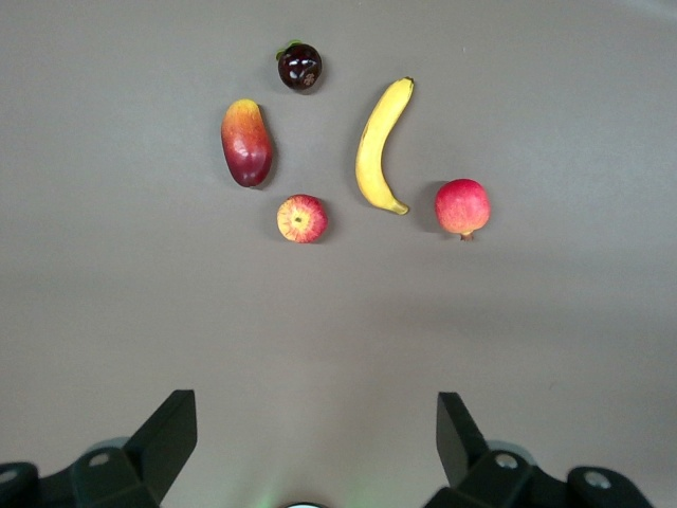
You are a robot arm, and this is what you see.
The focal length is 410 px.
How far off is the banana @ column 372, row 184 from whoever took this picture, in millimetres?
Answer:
587
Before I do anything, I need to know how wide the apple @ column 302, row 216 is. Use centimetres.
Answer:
7.0
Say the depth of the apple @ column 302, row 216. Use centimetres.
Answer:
57.4
